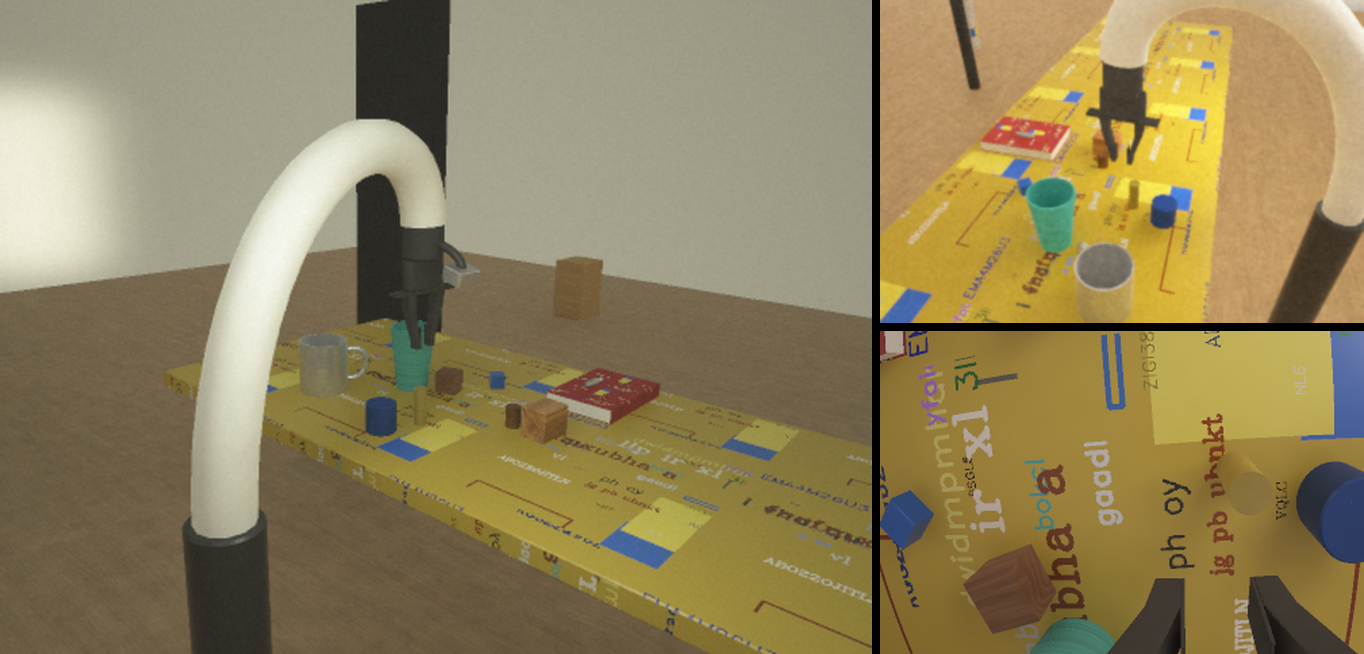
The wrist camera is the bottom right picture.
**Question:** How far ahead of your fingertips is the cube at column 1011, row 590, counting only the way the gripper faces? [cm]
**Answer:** Around 7.8 centimeters

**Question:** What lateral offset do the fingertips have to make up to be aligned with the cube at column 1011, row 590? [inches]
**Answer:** Left 4.3 inches

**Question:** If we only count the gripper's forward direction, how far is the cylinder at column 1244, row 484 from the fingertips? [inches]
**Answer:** Around 2.3 inches

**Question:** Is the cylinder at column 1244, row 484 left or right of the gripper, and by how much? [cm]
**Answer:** Right 1.6 centimeters

